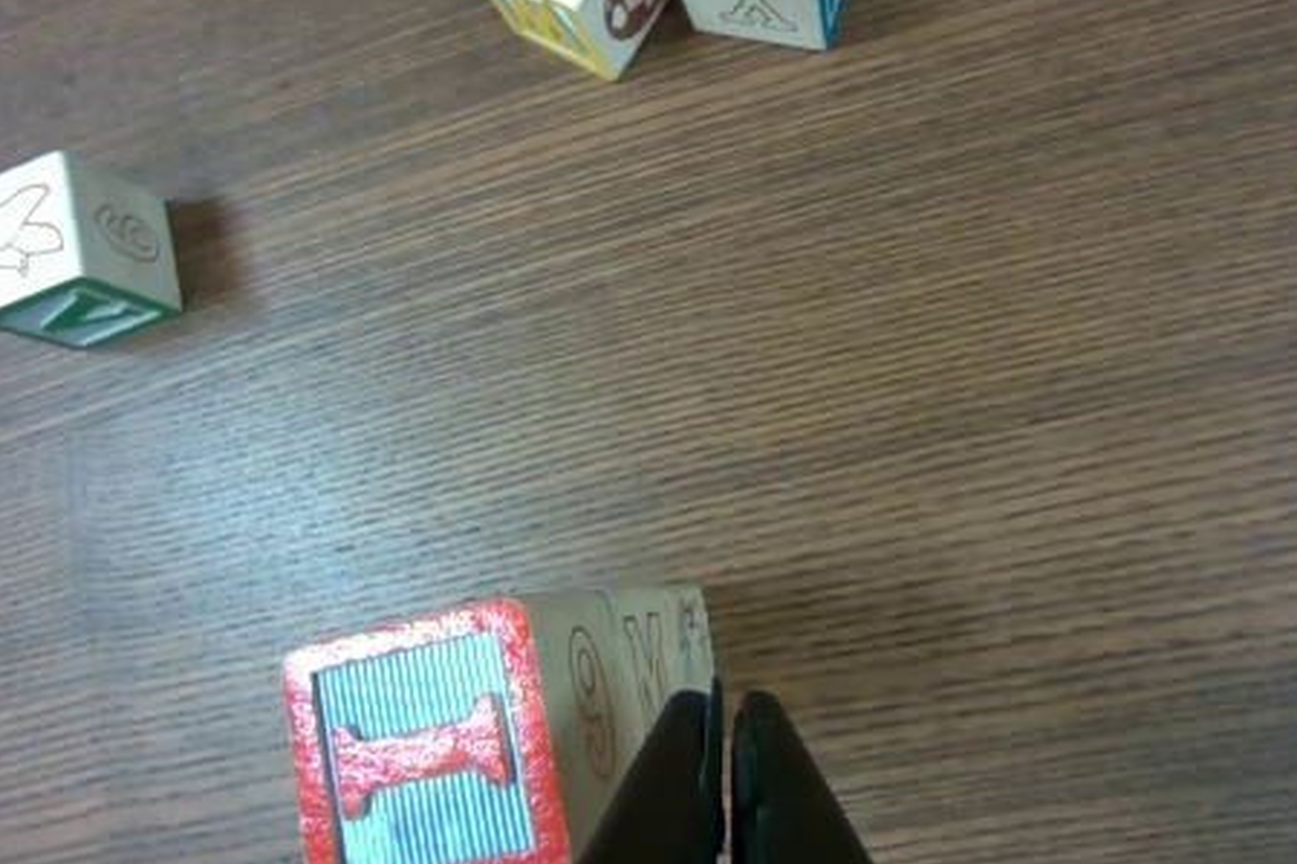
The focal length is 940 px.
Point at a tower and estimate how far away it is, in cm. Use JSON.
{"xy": [431, 752], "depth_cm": 10.0}
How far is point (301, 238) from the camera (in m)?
0.22
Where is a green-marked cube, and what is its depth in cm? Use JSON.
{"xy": [64, 244], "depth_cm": 19.5}
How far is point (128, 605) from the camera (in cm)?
21.1
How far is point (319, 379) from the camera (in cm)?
21.3
